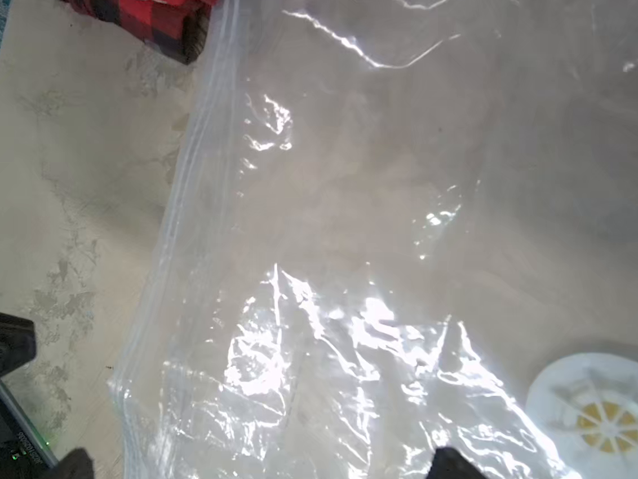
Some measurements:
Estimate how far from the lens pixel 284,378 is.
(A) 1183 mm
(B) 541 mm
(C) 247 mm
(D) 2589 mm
(C) 247 mm
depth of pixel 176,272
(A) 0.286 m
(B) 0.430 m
(A) 0.286 m
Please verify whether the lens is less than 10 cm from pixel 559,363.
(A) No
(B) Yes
(A) No
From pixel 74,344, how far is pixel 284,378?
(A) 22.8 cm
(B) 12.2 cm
(A) 22.8 cm
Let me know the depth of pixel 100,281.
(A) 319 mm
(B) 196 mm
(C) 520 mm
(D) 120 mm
(A) 319 mm
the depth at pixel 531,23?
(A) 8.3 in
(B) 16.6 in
(A) 8.3 in
